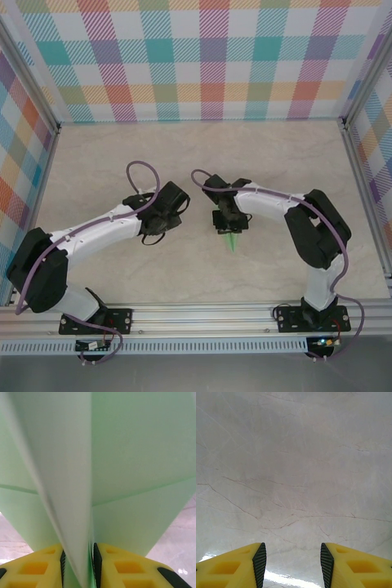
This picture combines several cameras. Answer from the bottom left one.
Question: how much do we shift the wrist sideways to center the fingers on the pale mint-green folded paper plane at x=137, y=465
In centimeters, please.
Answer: Right by 2.9cm.

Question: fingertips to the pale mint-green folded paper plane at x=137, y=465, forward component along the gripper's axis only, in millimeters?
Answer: About 11mm.

